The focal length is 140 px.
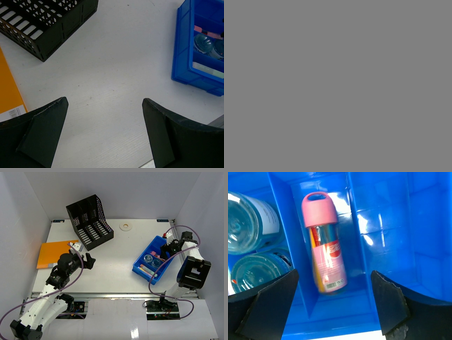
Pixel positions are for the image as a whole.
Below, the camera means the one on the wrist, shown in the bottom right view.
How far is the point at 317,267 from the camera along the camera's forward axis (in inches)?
6.95

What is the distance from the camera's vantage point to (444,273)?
14.6cm

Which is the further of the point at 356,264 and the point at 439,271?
the point at 356,264

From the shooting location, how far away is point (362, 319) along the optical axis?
15.7 cm

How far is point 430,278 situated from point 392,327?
12.0 centimetres

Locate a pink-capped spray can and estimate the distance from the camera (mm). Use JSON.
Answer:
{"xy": [323, 242], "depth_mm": 169}

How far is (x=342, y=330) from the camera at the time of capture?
152 millimetres

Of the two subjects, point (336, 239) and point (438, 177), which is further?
point (336, 239)

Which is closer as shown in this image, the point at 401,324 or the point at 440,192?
the point at 401,324

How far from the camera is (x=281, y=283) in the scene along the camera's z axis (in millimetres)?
108

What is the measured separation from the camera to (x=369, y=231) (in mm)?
206

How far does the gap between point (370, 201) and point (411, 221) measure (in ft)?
0.212

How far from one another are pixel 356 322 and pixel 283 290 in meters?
0.091

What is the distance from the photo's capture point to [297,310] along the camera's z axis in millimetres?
195

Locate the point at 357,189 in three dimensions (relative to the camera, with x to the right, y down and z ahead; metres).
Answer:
(0.024, -0.098, 0.193)

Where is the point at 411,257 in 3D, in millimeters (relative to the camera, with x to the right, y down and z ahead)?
(109, -2, 210)

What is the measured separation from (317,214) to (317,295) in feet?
0.404

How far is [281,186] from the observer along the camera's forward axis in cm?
16.9
